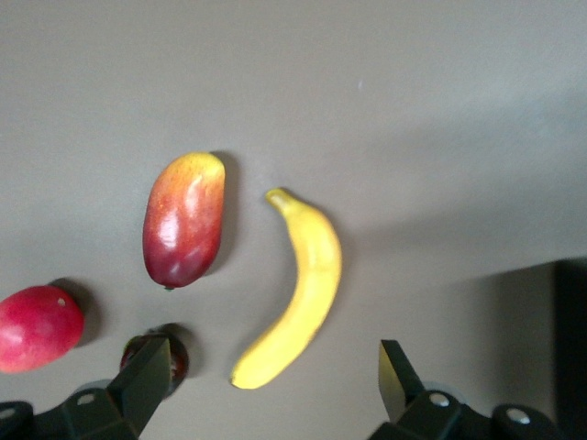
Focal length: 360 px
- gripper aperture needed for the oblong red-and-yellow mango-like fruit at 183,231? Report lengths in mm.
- 62mm
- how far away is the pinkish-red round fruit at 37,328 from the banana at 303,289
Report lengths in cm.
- About 23.8cm.
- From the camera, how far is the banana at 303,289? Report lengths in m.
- 0.301m, roughly.
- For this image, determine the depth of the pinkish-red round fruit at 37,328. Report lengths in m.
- The depth is 0.311m.
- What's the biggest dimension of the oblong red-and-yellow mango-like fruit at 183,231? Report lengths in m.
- Looks like 0.115m.
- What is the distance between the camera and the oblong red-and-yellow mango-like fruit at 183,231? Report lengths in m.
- It's roughly 0.286m from the lens.
